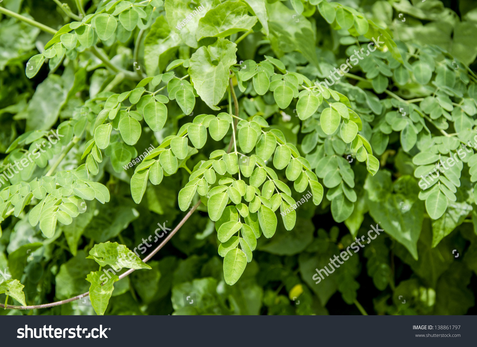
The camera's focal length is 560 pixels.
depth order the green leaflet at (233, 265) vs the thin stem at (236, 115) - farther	the thin stem
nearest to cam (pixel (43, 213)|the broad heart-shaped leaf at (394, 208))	pixel (43, 213)
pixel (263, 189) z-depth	305 mm
